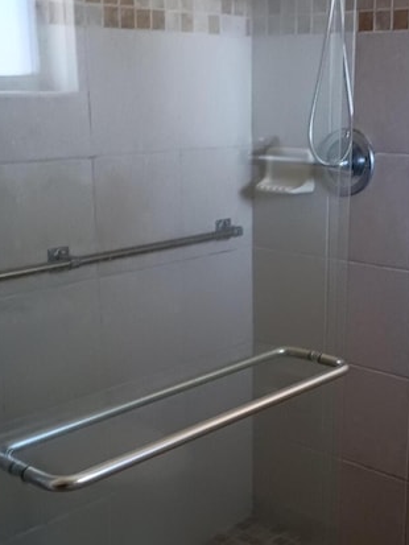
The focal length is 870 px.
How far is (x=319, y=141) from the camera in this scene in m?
1.62

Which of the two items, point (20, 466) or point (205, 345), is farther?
point (205, 345)

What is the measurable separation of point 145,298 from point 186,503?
41cm

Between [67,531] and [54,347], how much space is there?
308 millimetres

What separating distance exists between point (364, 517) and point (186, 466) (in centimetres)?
77

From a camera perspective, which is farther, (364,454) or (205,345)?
(364,454)

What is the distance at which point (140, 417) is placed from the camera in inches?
55.8

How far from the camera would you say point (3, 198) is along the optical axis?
1.31m

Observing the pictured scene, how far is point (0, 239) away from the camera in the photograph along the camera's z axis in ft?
4.26

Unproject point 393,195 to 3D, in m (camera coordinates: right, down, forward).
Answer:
(0.44, -0.18, 2.00)

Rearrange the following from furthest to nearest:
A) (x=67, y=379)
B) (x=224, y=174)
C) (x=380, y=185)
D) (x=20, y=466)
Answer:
1. (x=380, y=185)
2. (x=224, y=174)
3. (x=67, y=379)
4. (x=20, y=466)

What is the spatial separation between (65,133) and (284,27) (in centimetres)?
48

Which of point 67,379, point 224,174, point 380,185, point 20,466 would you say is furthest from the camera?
point 380,185

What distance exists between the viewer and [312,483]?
170 centimetres

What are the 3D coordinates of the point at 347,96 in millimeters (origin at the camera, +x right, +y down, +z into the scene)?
(261, -318, 1595)

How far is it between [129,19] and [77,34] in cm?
10

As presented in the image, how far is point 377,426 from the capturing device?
2130 millimetres

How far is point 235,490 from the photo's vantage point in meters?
1.68

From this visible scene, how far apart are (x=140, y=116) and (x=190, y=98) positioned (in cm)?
11

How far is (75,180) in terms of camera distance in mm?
1458

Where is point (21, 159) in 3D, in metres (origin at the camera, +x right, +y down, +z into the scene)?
(-0.28, -0.17, 1.36)

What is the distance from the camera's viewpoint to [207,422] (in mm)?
1293
